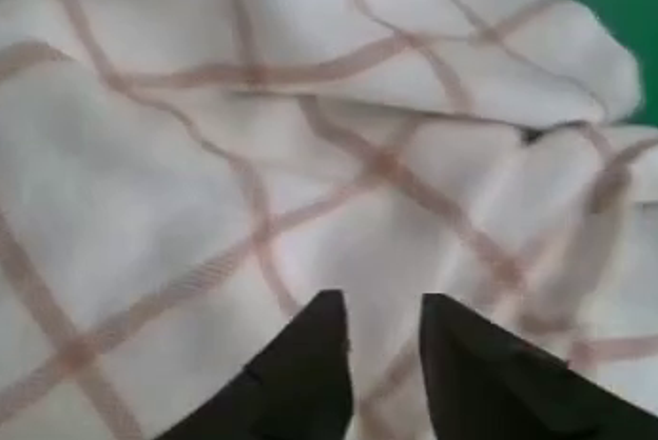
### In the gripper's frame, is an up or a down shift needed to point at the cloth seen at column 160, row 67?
Up.

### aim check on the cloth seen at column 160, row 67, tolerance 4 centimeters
Nope.

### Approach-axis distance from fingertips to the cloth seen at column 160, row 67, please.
9.2 centimeters.

